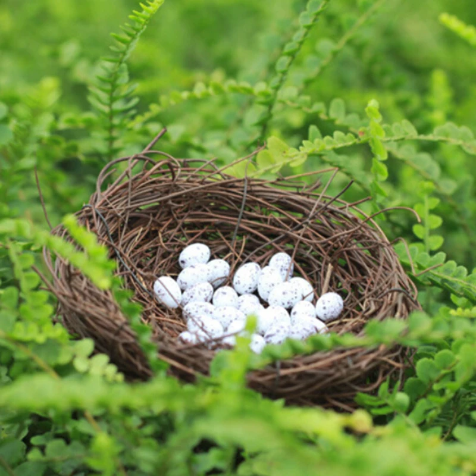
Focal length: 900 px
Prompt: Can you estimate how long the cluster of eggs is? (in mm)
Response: 110

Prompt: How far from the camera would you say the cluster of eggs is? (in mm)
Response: 537

